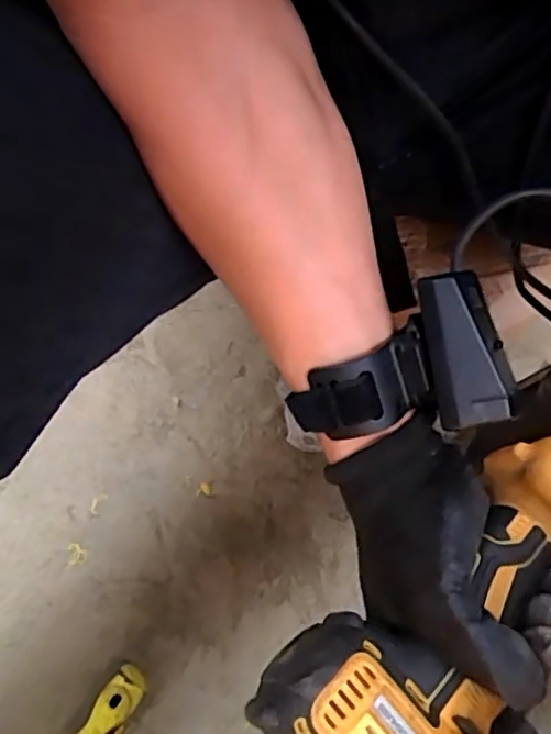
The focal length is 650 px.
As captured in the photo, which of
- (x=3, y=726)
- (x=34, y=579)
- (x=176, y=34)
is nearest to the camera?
(x=176, y=34)

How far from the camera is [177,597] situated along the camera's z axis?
53.2cm

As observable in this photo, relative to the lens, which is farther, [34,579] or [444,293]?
[34,579]

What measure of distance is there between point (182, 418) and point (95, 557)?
14.7cm

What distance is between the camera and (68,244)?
9.11 inches

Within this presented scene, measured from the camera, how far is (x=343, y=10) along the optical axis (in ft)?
0.935

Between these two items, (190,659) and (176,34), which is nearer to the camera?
(176,34)

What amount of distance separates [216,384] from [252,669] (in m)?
0.256

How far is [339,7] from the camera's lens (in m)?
0.284

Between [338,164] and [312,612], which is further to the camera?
[312,612]

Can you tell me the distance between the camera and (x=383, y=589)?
0.953 feet

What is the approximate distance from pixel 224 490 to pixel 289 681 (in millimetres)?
322

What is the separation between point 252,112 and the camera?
26.5 centimetres

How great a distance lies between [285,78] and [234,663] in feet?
1.409

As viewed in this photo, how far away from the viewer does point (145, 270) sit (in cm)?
28.0

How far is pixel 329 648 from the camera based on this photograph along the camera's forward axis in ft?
0.839

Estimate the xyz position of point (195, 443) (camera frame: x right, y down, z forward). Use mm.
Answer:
(-75, 71, 590)

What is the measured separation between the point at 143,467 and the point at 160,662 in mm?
167

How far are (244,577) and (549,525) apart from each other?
29.3cm

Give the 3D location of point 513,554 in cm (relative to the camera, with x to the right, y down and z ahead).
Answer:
(11.3, 9.0, 30.8)

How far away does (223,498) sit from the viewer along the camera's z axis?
0.568 metres

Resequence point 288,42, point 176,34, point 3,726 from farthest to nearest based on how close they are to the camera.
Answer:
point 3,726 → point 288,42 → point 176,34

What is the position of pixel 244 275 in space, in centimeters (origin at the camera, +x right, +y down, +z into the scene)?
(-1.4, -4.0, 28.7)
